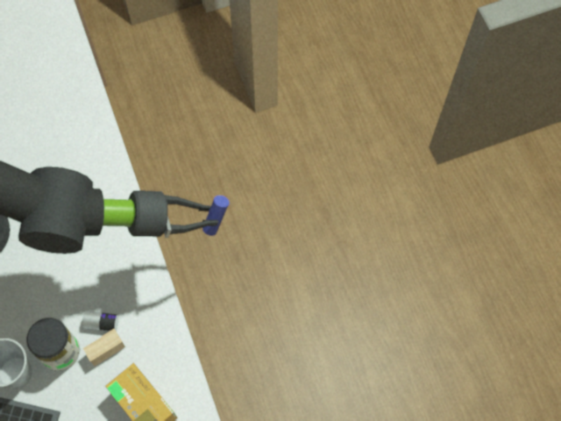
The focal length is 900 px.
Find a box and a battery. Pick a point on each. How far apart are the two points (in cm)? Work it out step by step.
Box: at (139, 396), depth ≈ 158.5 cm
Battery: at (100, 320), depth ≈ 167.1 cm
Gap across the image ≈ 15.2 cm
Depth gap = 167.1 - 158.5 = 8.6 cm
Total distance = √(gap across the image² + depth gap²) = √(15.2² + 8.6²) = 17.5 cm
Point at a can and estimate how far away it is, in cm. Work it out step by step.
Pixel: (53, 344)
Edge pixels: (38, 358), (68, 329)
Apparent size = √((68 - 38)² + (358 - 329)²) = 42 px
Physical size ≈ 7.0 cm
Distance = focal length × physical size / apparent size = 900 × 7.0 / 42 = 150.0 cm
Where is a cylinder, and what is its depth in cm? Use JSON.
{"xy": [216, 214], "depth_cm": 155.9}
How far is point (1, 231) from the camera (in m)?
1.734
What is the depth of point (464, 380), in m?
2.593
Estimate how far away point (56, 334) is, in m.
1.581
